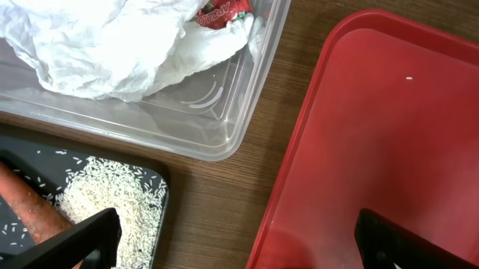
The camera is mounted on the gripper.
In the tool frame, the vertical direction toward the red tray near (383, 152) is down.
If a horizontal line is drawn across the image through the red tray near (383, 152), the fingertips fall below it.
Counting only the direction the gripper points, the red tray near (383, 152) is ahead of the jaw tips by 16.5cm.
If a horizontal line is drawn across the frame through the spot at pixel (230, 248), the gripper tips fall above it.
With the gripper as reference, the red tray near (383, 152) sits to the right.
